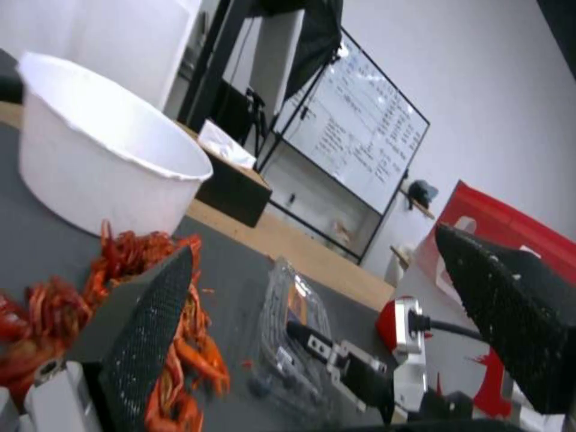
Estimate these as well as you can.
The segment joining the surface at [309, 320] and the surface at [383, 85] has a length of 264.8 cm.
The segment joining the surface at [105, 281] and the surface at [321, 50] has a length of 133.3 cm.
The segment joining the surface at [71, 74] and the surface at [290, 33] has a length of 90.3 cm.
The surface at [105, 281] has a depth from the camera of 27.5 cm.
The z-distance from the camera to the surface at [309, 320] is 42.4 cm.
From the lens, the surface at [71, 74] is about 40.0 cm away.
The image puts the surface at [230, 78] at a depth of 236.4 cm.
